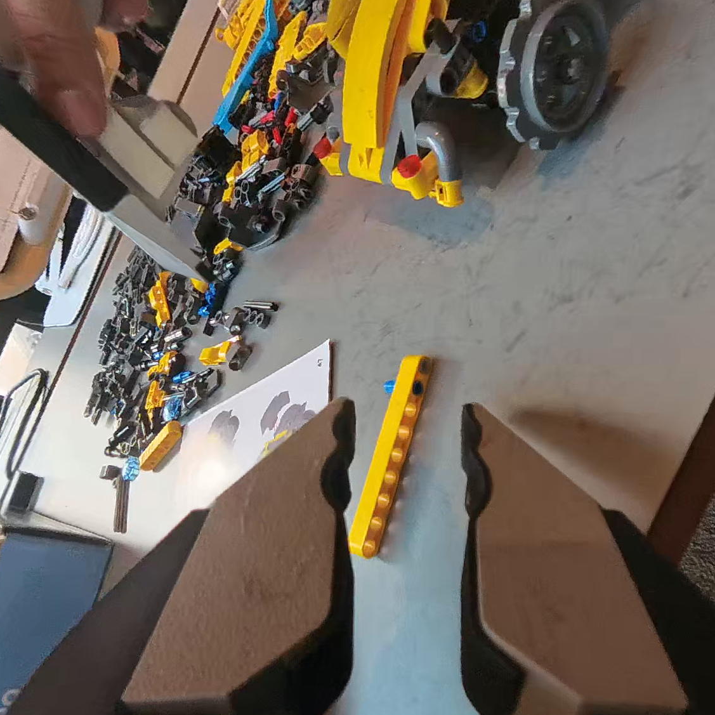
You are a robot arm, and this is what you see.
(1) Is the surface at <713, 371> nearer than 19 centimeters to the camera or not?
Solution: yep
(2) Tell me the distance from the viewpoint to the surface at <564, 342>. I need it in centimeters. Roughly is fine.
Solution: 14 centimeters.
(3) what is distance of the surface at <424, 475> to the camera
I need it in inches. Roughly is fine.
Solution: I'd say 6 inches.
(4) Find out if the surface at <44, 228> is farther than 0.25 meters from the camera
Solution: yep
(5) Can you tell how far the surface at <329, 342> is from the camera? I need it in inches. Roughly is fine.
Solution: The depth is 9 inches.
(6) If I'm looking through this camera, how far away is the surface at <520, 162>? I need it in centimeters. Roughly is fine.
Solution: Approximately 19 centimeters.
